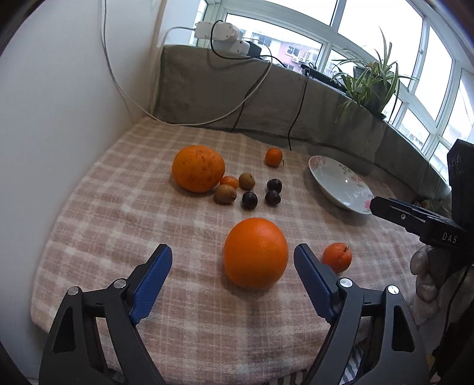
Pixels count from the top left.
Operator: Compare the depth of the plaid cloth located at x=204, y=329 and the potted plant; which is closer to the camera?
Robot: The plaid cloth.
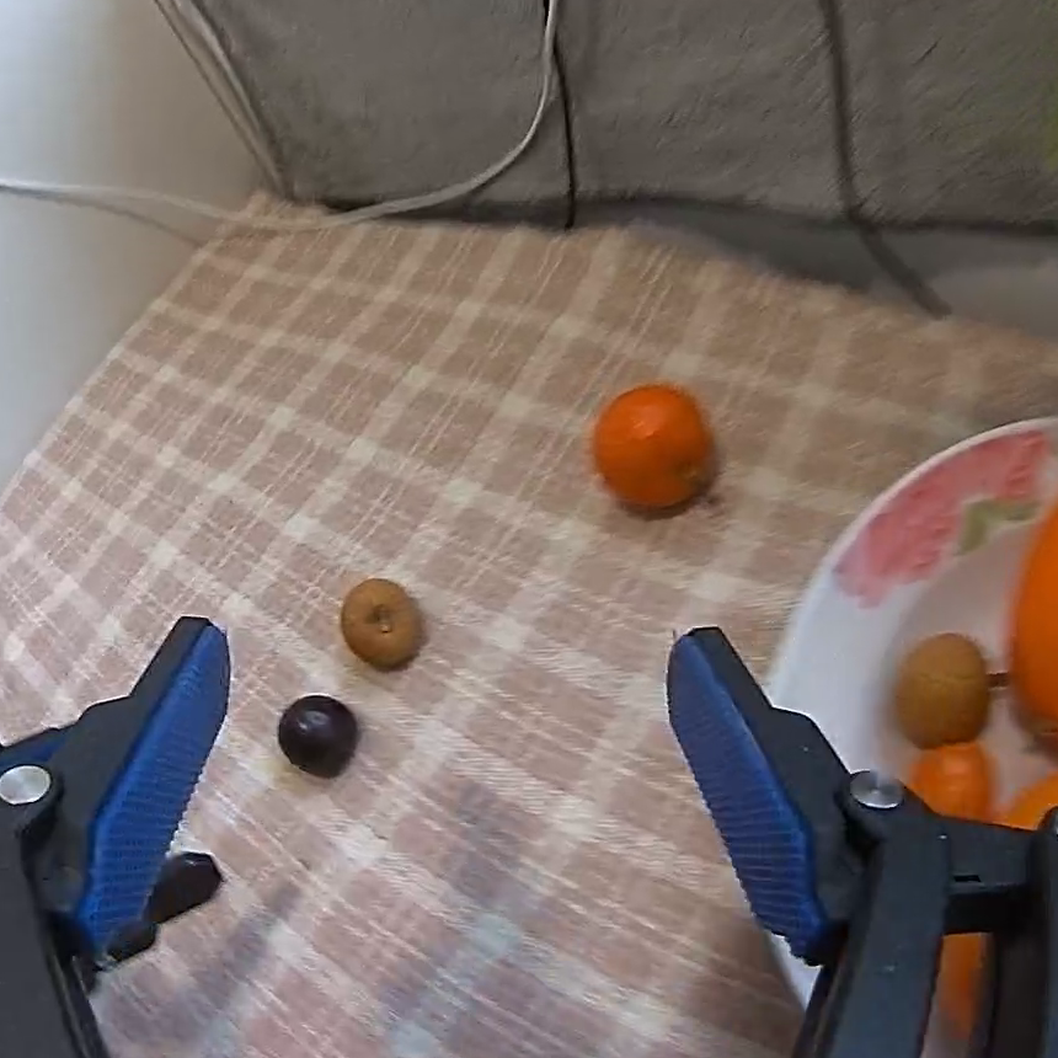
Operator: Compare the depth of the fruit plate and the orange located at x=652, y=436; which is closer to the camera?
Robot: The fruit plate.
